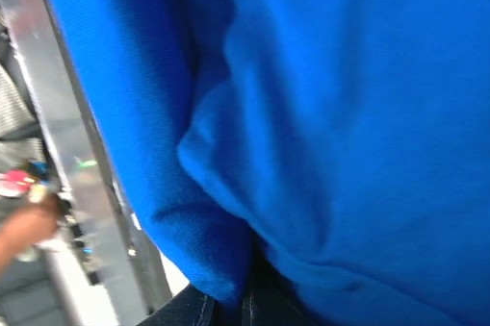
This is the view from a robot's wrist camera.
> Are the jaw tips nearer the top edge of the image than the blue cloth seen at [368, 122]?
No.
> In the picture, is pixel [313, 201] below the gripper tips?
No.
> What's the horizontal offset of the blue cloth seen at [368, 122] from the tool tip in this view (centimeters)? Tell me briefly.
3.1 centimeters to the right to line up with the blue cloth seen at [368, 122].
